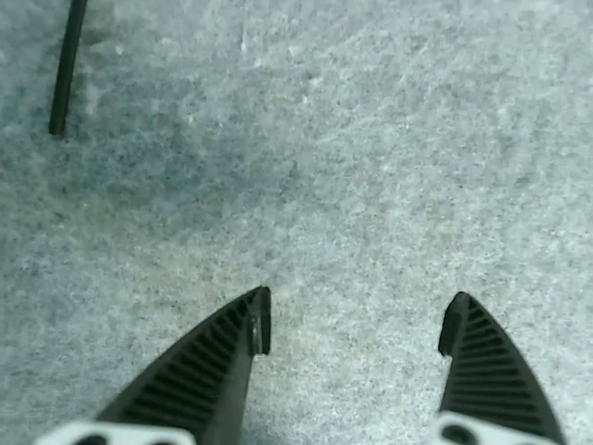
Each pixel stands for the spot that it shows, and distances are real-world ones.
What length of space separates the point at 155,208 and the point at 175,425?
4.80 inches

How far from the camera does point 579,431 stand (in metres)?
0.194

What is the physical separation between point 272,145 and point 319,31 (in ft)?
0.170

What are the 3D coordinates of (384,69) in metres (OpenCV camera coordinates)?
(0.033, -0.066, 0.180)

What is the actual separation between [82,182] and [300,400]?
0.453ft

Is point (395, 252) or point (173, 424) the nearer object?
point (173, 424)

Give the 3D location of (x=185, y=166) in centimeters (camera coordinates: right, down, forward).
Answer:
(-5.3, -2.5, 18.2)

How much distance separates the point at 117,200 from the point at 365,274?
0.114 m

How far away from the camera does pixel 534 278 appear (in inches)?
7.41

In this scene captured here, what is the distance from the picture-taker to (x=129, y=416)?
0.078 meters

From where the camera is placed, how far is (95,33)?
17.7 cm

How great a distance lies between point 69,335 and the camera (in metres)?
0.190

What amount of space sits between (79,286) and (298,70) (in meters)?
0.136

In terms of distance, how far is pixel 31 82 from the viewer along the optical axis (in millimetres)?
179

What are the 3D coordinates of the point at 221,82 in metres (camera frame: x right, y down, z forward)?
(-0.037, -0.060, 0.179)

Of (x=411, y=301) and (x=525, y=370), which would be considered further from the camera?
(x=411, y=301)

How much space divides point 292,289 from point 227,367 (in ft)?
0.302

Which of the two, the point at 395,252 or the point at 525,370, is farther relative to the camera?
the point at 395,252

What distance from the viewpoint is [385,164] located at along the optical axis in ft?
0.599

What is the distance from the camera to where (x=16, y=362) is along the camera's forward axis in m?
0.191

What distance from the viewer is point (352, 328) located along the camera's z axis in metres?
0.190
